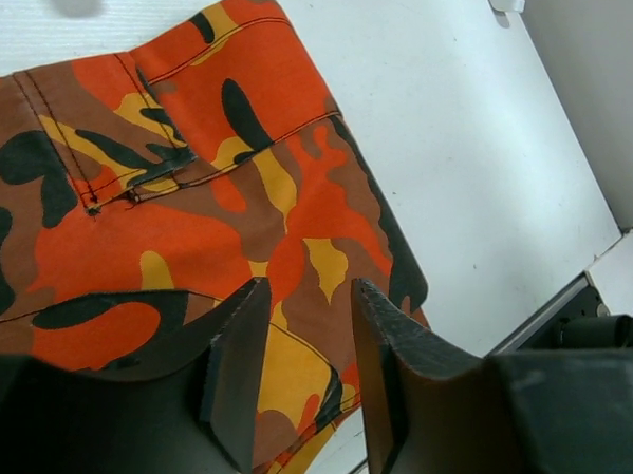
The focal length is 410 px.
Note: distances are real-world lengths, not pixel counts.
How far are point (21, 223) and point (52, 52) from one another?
12.0cm

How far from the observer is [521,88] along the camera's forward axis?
51.8 cm

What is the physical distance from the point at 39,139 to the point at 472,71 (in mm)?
437

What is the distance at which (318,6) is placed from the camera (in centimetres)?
37.2

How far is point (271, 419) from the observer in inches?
8.24

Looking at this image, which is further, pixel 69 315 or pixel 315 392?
pixel 315 392

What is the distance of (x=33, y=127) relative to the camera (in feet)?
0.694

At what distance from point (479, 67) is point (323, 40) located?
221 millimetres

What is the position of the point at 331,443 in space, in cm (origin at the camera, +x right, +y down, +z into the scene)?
(1.0, 13.6, 26.9)

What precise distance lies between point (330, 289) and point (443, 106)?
0.910 feet

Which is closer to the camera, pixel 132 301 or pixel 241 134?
pixel 132 301

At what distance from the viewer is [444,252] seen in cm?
37.0

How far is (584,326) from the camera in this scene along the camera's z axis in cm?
38.9

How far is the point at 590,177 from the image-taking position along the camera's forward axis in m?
0.549

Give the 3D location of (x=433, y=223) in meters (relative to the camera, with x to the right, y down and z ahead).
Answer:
(0.107, -0.012, 0.374)

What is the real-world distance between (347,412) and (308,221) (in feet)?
0.423

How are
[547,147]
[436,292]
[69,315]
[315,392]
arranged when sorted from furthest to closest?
[547,147]
[436,292]
[315,392]
[69,315]

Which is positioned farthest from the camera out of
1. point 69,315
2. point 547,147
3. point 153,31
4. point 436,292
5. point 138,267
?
point 547,147

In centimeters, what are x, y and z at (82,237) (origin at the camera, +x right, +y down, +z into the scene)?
(-11.2, 0.0, 19.9)

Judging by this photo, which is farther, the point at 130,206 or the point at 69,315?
the point at 130,206

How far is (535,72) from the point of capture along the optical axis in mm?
549

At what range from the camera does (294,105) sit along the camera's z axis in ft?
0.838

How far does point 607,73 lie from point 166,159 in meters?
0.615
